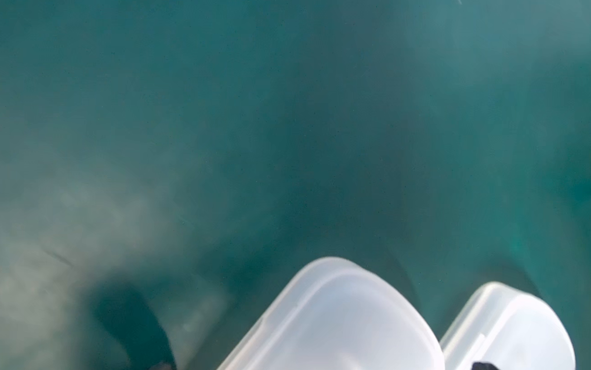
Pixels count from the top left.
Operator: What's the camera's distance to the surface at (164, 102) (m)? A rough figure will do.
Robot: 0.09
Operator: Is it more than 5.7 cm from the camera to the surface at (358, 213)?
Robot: yes
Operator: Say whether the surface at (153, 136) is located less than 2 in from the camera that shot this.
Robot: no
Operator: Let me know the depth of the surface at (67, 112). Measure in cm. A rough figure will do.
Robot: 9
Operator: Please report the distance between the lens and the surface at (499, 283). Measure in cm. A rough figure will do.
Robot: 14
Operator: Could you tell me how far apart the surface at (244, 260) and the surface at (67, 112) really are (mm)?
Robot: 61
